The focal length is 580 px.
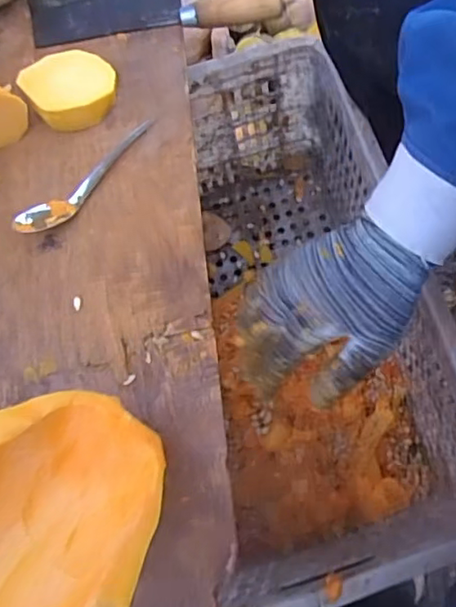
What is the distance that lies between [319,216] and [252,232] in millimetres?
99

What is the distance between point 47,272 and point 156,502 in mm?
230

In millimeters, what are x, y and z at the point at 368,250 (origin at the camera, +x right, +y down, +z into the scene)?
(93, -35, 374)

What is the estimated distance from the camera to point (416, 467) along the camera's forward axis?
0.705 metres

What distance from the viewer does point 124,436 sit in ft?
1.293

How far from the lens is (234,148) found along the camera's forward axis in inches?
29.28

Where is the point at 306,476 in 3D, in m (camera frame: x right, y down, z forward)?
(0.087, 0.188, 0.643)

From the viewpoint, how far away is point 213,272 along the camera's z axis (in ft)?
2.692

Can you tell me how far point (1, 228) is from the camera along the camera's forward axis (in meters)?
0.518

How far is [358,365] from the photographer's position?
37.4cm

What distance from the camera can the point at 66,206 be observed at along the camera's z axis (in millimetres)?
508

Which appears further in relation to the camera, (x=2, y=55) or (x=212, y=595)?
(x=2, y=55)

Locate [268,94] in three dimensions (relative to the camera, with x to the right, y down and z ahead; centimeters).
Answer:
(4.8, -24.5, 66.1)

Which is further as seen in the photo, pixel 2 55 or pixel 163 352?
pixel 2 55

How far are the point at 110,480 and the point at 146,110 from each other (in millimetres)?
330

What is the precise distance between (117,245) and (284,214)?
37.9 centimetres

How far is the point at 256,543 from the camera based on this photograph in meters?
0.682

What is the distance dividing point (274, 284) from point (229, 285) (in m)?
0.414

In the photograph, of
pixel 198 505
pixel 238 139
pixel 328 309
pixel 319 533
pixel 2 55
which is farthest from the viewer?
pixel 238 139

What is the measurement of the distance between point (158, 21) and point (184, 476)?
0.429m

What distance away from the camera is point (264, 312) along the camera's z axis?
15.52 inches

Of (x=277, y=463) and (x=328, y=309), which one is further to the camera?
(x=277, y=463)

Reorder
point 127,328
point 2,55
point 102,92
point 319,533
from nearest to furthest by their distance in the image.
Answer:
point 127,328, point 102,92, point 2,55, point 319,533
